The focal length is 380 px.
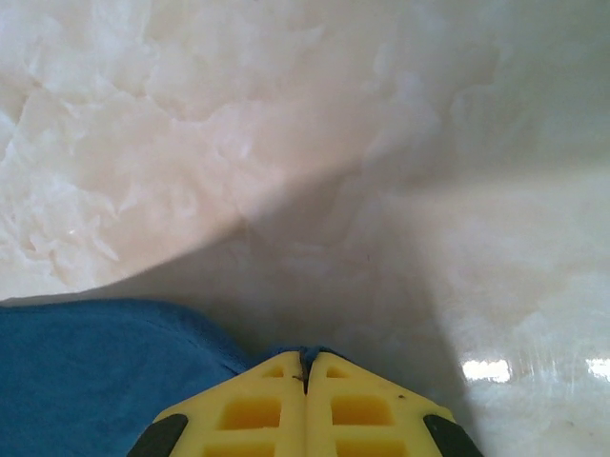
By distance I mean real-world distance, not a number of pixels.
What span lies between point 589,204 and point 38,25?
235 mm

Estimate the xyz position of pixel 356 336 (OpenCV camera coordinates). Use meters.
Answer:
(0.021, 0.042, 0.153)

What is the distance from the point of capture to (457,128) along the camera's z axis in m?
0.12

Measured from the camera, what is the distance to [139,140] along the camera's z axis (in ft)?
0.55

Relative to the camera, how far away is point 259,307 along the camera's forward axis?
0.17 m

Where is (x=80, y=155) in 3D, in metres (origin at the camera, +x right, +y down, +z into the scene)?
(-0.113, -0.039, 0.186)

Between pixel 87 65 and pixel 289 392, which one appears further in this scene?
pixel 87 65

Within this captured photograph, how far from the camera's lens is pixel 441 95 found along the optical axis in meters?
0.12

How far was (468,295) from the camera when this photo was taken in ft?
0.43

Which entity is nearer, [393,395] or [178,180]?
[393,395]

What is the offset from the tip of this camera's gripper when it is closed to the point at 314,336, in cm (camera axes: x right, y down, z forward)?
(0.3, 0.9, 6.8)

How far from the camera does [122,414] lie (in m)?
0.22

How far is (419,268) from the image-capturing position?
13.5cm

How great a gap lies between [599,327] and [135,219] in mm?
192

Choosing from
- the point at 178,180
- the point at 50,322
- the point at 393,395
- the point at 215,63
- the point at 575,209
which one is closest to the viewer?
the point at 393,395

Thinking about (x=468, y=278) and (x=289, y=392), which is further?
(x=468, y=278)

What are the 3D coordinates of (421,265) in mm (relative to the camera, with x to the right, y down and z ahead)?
(42, 12, 134)

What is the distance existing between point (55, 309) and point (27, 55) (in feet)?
0.47

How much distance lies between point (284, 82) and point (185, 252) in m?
0.09

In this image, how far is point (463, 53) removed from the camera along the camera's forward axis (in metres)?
0.11

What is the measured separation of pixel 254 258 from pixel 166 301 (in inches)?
2.44

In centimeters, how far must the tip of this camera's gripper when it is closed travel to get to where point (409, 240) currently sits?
6.3

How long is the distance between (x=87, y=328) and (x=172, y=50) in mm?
162

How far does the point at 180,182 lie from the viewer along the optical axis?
0.17 m

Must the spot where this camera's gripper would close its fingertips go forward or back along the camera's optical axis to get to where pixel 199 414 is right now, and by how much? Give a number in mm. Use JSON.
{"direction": "back", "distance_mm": 29}

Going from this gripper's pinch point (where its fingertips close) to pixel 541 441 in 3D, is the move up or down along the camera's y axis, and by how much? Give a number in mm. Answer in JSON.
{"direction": "down", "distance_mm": 40}

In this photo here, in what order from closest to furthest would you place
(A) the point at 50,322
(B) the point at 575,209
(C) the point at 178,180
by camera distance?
1. (B) the point at 575,209
2. (C) the point at 178,180
3. (A) the point at 50,322
